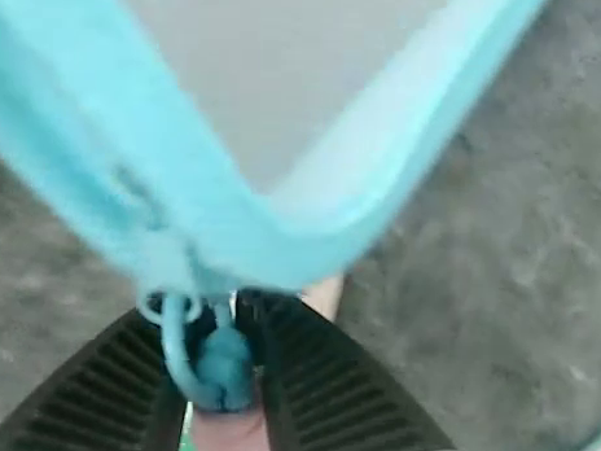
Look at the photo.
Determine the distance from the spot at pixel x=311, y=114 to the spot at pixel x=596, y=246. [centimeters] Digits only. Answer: 9.3
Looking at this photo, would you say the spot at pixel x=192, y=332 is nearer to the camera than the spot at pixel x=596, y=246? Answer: Yes.
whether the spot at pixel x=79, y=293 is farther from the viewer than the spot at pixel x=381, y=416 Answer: Yes.
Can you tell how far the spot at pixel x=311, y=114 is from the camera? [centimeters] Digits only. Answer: 16.7
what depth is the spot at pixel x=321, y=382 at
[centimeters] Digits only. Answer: 10.0
